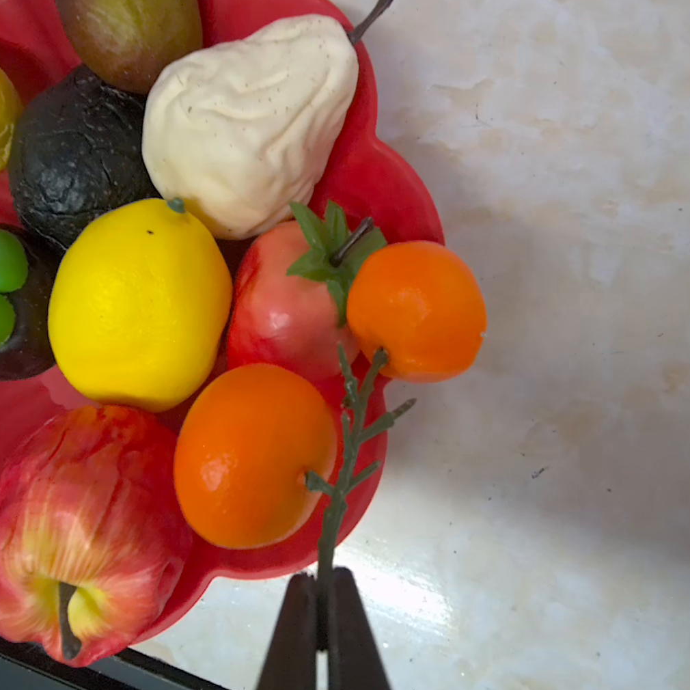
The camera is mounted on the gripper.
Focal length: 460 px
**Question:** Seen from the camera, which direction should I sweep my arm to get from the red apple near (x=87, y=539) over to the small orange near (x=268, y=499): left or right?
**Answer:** right

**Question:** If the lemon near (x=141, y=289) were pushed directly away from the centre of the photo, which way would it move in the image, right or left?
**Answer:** left

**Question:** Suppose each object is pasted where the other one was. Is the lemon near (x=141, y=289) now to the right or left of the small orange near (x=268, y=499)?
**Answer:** right

